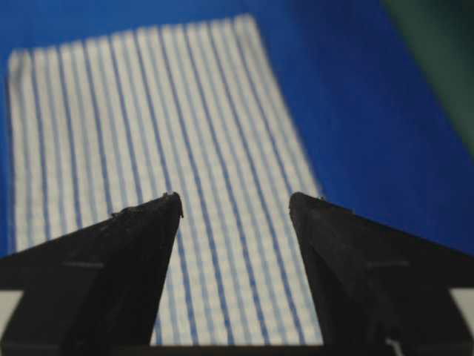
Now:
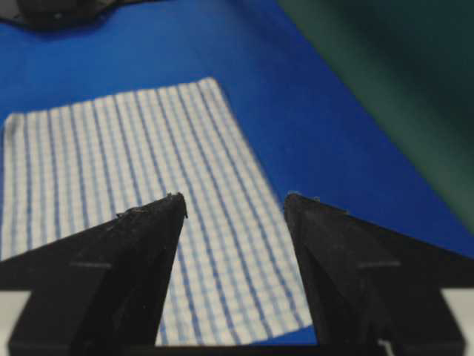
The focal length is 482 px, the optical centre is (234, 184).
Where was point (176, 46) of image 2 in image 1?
out of view
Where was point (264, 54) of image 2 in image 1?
out of view
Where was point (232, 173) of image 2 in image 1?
[272, 153]
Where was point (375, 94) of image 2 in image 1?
[439, 58]
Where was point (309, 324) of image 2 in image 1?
hidden
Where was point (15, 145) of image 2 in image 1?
[23, 98]
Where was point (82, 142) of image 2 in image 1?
[100, 99]
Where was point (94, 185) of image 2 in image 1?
[116, 159]
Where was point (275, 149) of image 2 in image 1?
[320, 123]
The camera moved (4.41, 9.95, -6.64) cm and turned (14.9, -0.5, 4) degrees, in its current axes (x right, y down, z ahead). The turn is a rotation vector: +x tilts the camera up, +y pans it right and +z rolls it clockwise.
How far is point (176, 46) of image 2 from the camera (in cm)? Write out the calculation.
In image 1: out of view, so can't triangulate
Depth ≈ 70.4 cm
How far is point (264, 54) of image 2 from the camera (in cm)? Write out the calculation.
In image 1: out of view, so can't triangulate
Depth ≈ 69.3 cm
